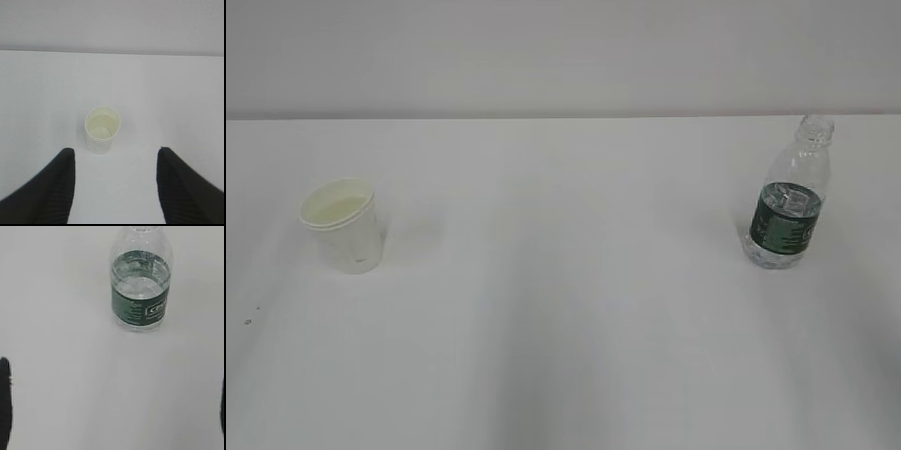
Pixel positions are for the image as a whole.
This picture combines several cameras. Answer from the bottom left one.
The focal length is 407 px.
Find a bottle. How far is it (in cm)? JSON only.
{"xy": [141, 268], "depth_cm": 36.6}
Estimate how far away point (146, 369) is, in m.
0.433
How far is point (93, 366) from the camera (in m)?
0.436
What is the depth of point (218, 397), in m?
0.415
